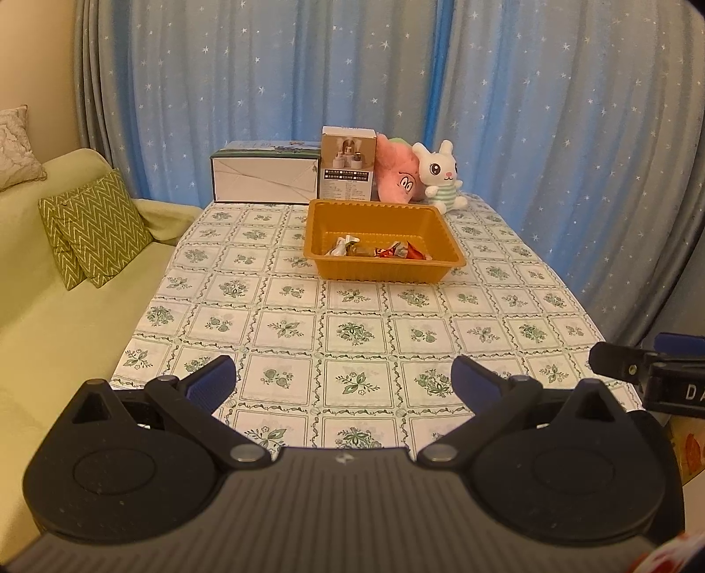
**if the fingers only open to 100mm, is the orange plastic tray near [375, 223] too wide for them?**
Yes.

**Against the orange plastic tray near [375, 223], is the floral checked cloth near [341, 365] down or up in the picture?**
Down.

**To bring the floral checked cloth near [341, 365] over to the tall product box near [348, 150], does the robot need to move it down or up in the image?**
Up.

